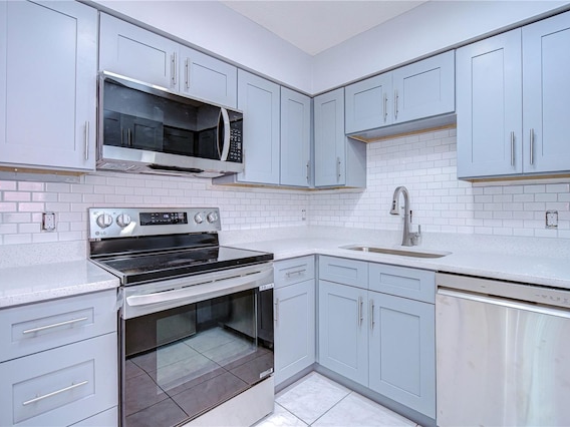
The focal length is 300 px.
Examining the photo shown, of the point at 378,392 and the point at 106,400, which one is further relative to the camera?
the point at 378,392

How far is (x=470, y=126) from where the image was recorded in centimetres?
181

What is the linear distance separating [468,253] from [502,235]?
0.83ft

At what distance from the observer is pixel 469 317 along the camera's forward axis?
1473 mm

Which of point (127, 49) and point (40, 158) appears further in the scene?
point (127, 49)

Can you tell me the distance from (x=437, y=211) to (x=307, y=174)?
111 cm

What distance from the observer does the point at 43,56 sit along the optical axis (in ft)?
4.64

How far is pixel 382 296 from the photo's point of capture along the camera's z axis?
1.85 m

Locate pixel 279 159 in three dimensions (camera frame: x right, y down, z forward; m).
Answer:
(-0.04, -0.44, 2.45)

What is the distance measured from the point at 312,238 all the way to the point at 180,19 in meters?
2.07

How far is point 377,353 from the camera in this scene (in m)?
1.88

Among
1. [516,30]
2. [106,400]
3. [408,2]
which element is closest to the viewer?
[106,400]

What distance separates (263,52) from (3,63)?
5.05 ft

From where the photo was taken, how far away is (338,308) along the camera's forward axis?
2.11 meters

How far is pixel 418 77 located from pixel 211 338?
2.10m

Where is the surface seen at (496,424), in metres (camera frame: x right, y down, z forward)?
(1.00, 1.00, 1.38)

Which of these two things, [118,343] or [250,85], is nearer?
[118,343]

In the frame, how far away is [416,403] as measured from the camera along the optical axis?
1.69 m

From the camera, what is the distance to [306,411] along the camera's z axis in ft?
6.12

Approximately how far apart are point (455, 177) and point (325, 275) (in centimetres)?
119

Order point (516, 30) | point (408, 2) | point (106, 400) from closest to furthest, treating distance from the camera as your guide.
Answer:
point (106, 400), point (516, 30), point (408, 2)

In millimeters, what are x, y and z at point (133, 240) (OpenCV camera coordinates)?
(-919, 163, 1878)

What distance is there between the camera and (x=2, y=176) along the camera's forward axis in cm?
153
